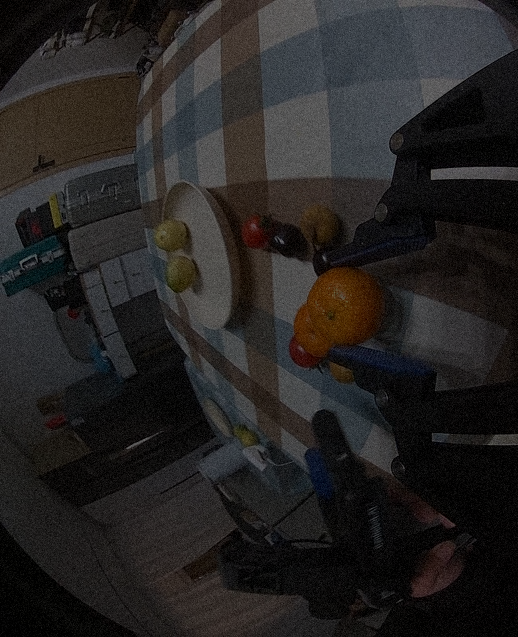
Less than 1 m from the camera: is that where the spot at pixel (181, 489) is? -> No.
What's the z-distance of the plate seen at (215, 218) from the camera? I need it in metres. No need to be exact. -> Around 0.2 m.
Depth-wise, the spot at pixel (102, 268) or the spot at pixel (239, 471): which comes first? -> The spot at pixel (239, 471).
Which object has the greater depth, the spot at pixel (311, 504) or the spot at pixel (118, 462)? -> The spot at pixel (118, 462).
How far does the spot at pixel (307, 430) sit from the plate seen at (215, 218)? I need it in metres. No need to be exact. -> Around 0.3 m.
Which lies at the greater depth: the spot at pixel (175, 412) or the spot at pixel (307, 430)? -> The spot at pixel (175, 412).
